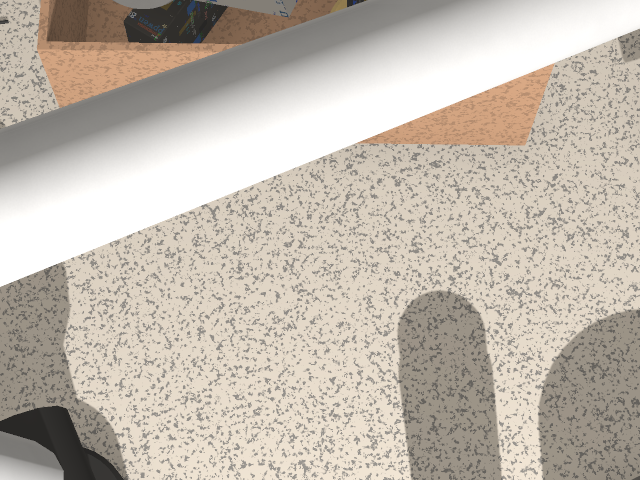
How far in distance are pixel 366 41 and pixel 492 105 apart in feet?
1.663

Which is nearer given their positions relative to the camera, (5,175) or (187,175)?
(5,175)

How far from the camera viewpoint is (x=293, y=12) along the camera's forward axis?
1282mm

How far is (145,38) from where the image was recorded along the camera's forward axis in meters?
1.183

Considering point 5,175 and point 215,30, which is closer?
point 5,175

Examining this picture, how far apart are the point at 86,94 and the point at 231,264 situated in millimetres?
181

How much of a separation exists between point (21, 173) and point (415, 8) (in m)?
0.208

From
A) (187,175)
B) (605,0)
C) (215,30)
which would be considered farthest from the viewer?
(215,30)

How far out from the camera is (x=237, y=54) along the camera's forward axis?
660 millimetres

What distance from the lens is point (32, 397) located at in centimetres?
117.4

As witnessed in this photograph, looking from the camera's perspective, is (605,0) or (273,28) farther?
(273,28)

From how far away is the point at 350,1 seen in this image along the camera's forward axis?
118.2 cm

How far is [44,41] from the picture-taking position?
1.087 m

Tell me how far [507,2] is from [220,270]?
21.41 inches

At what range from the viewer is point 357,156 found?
4.076 ft

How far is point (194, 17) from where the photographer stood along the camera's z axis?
122.0 cm

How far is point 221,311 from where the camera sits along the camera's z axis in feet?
3.930

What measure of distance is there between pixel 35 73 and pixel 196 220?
0.193 metres

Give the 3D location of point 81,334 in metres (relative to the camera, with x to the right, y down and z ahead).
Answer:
(-0.191, 0.076, 1.191)

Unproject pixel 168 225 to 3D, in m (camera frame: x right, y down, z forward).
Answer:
(-0.125, -0.012, 1.221)

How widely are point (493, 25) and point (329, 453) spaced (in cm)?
53.3

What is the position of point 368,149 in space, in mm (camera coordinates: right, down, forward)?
(41, -76, 1244)

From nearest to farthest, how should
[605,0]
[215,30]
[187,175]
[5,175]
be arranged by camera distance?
[5,175]
[187,175]
[605,0]
[215,30]
